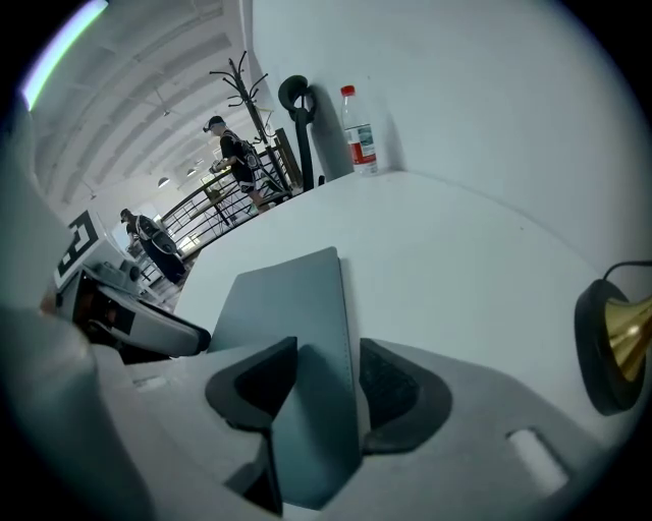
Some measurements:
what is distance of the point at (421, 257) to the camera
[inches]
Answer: Around 5.9 in
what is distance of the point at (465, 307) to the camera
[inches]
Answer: Around 3.9 in
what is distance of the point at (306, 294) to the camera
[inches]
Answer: Around 5.5 in
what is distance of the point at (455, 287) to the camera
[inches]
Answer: Around 4.5 in
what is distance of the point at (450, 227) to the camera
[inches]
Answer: Around 6.4 in
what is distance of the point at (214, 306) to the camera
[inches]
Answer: Around 7.7 in
